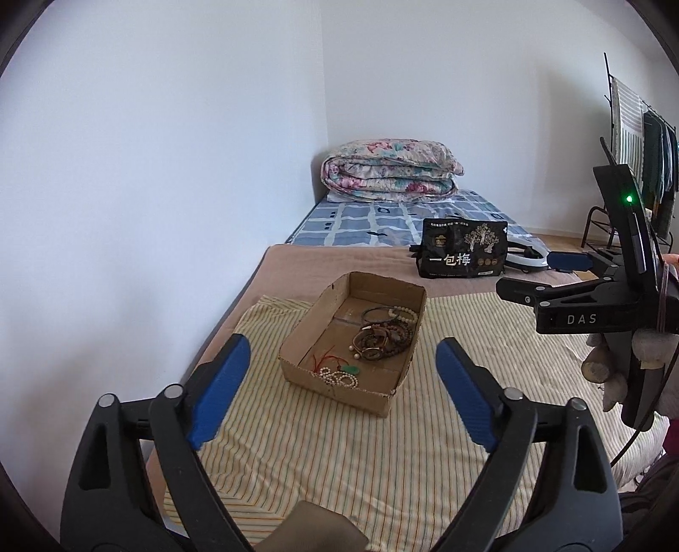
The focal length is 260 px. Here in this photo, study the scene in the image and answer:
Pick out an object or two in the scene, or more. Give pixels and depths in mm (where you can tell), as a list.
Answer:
- green pendant (353, 369): 382 mm
- pale bead bracelet (403, 313)
- yellow striped cloth (339, 458): 261 mm
- shallow brown cardboard box (296, 344): 390 mm

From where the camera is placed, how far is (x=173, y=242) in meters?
0.369

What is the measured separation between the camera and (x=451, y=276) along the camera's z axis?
621 millimetres

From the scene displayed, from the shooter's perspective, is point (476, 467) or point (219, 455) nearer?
point (476, 467)

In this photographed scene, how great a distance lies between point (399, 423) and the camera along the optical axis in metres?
0.302

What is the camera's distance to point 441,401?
12.73 inches

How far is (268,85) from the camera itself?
2.168ft

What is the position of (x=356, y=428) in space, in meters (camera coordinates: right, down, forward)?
(0.021, 0.213, 0.301)

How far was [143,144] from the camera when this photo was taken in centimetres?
26.6

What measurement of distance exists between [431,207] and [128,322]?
128.7cm

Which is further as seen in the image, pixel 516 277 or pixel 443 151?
pixel 443 151

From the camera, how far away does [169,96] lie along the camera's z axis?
0.288m

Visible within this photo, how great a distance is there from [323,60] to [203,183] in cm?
154.3

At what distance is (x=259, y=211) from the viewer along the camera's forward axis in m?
0.712

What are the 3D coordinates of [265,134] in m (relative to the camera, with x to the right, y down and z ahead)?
(-0.227, -0.402, 0.694)

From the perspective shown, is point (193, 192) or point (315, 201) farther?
point (315, 201)

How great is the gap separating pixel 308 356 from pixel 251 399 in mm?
119

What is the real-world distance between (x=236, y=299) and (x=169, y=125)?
0.414m
